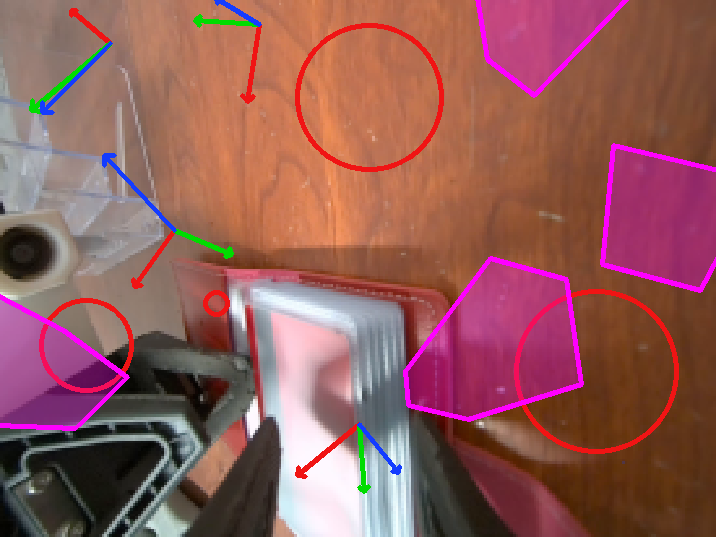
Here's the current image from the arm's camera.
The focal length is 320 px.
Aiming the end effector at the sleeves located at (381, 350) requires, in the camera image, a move up.
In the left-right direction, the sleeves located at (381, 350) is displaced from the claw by 1 cm right.
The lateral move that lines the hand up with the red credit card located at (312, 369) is 1 cm left.
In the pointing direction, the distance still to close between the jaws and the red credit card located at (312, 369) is 1 cm.
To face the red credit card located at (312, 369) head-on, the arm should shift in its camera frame up.
